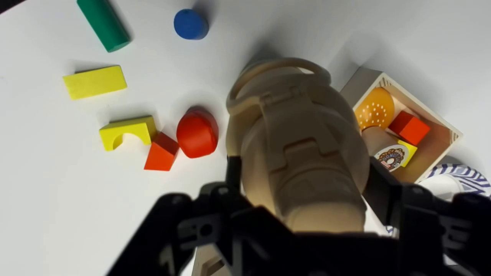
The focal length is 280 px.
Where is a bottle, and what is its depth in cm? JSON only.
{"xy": [302, 126], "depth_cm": 13.8}
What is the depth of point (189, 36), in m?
0.306
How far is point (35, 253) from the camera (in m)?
0.471
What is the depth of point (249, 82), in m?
0.191
